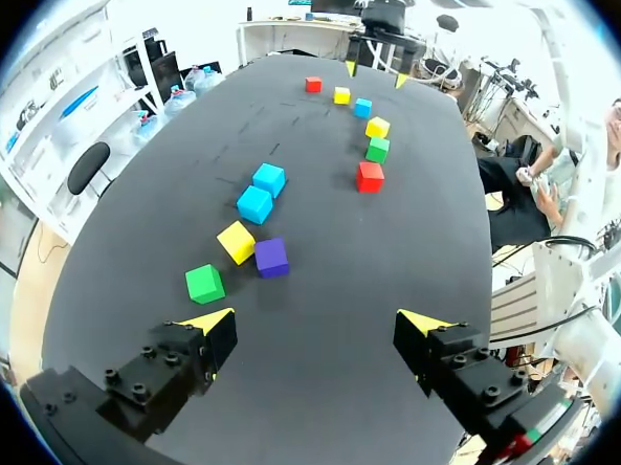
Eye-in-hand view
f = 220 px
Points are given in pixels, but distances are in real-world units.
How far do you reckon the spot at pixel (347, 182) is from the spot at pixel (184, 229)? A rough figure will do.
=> Approximately 23 centimetres
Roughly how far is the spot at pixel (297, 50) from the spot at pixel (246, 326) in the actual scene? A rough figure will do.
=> Approximately 314 centimetres
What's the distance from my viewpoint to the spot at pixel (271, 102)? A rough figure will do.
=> Approximately 42 centimetres
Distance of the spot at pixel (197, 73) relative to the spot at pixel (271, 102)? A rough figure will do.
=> Approximately 176 centimetres
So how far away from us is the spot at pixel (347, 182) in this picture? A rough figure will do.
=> Approximately 30 centimetres
